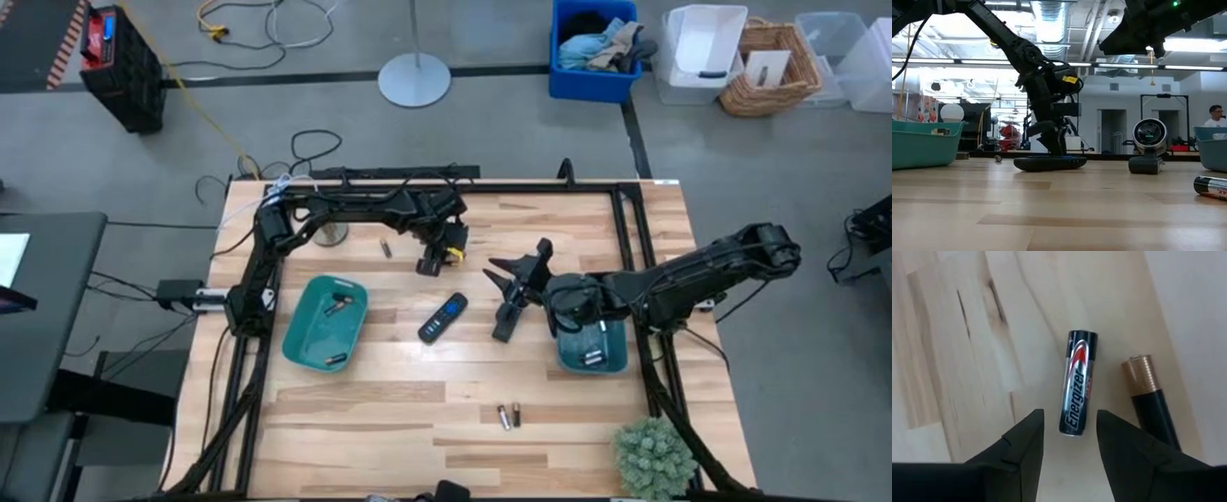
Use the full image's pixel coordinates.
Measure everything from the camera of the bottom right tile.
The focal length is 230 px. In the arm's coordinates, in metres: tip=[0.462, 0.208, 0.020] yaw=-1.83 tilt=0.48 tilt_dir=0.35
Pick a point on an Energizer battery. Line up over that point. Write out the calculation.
Energizer battery: pixel (1077, 383)
Going straight down, the gripper lands at: (1070, 418)
Gap right in the picture ≈ 0.004 m
Gap up in the picture ≈ 0.017 m
Picture right, in the arm's axes = (cos(yaw), sin(yaw)) = (cos(-1.83), sin(-1.83)) = (-0.256, -0.967)
Picture up, in the arm's axes = (-sin(yaw), cos(yaw)) = (0.967, -0.256)
Move = gap right × picture right + gap up × picture up = 0.004 × (-0.256, -0.967) + 0.017 × (0.967, -0.256) = (0.015, -0.008) m
Target = tip + move = (0.462, 0.208) + (0.015, -0.008) = (0.477, 0.200) m
Length of the move = √(0.015² + (-0.008)²) = 0.017 m
Lined up before moving (within 0.02 m)? 0.017 < 0.02, so yes
